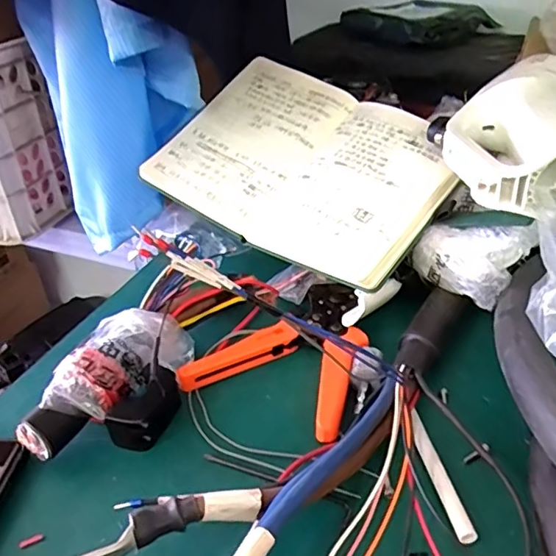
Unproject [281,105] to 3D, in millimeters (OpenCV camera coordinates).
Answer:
(4, -190, 595)

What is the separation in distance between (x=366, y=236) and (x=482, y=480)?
0.212 m

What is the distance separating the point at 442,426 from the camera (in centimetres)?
38.3

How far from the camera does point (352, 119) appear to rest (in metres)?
0.569

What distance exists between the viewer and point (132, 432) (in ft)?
1.213

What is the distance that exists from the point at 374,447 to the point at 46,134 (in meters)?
0.696

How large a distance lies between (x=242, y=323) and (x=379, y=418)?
17.0cm

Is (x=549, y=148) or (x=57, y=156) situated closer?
(x=549, y=148)

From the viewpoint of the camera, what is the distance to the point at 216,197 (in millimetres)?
542

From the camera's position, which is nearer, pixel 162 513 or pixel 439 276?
pixel 162 513

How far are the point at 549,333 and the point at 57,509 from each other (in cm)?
32.5

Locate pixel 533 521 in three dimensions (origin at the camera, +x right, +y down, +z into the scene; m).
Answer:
(0.144, 0.137, 0.304)

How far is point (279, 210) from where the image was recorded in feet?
1.688

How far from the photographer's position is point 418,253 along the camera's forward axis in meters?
0.478

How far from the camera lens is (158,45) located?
502 mm

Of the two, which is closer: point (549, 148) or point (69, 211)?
point (549, 148)

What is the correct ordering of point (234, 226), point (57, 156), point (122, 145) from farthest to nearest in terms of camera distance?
point (57, 156) → point (122, 145) → point (234, 226)

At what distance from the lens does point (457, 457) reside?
0.363 m

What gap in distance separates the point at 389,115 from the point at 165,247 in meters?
0.350

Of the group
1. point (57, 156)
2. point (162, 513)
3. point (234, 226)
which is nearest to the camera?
point (162, 513)

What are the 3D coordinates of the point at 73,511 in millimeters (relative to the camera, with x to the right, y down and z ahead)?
(-129, 148, 341)

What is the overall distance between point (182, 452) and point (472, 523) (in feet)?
0.627

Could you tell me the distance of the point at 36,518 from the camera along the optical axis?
33.6 centimetres
